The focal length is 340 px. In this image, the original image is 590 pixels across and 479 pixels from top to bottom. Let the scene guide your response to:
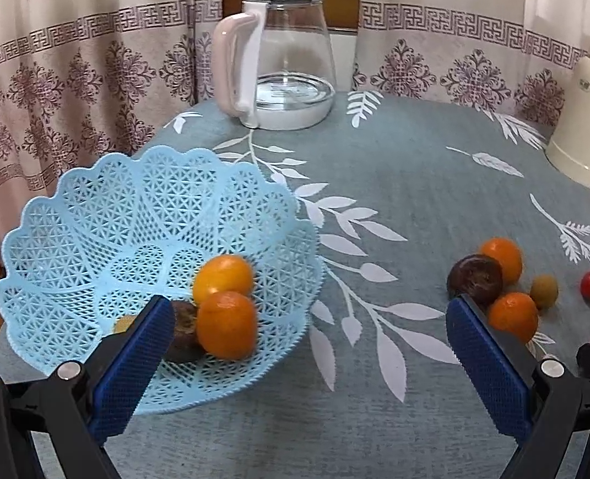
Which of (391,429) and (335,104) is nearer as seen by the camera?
(391,429)

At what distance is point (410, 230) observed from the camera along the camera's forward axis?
0.296 meters

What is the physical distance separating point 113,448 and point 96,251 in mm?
154

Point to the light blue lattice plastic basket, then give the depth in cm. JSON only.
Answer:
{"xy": [90, 229], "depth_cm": 24.0}

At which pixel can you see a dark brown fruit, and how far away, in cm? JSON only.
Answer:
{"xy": [184, 330], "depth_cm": 19.0}

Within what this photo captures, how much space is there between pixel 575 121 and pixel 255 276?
0.488 meters

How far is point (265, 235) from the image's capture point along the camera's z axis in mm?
258

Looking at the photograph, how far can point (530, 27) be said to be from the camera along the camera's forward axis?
440 millimetres

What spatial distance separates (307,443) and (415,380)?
78 mm

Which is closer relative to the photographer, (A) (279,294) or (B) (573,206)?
(A) (279,294)

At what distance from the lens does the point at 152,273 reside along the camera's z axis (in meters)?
0.242

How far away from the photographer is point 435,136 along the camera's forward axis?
17.01 inches

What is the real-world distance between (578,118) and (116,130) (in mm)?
889

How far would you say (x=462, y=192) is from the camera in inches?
13.25

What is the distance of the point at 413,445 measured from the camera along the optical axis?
0.157 m

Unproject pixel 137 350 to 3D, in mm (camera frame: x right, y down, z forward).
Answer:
(-45, 33, 87)

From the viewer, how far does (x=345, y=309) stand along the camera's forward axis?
0.768 feet

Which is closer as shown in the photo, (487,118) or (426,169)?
(426,169)

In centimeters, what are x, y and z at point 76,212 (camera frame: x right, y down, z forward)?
(-17.6, -1.7, 23.2)
